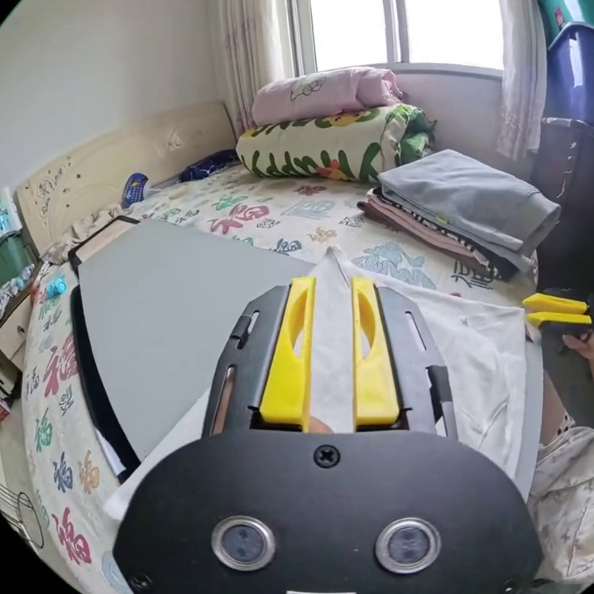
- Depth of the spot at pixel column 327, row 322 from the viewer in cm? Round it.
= 56
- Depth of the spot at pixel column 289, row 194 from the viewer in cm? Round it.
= 136
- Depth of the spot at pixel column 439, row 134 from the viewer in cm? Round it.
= 136
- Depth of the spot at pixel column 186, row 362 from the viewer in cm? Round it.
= 56
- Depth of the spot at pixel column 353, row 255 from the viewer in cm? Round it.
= 76
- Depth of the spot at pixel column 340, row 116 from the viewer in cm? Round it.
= 120
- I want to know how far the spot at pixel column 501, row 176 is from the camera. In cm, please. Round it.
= 56
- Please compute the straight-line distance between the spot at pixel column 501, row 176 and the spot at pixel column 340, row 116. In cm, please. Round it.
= 109
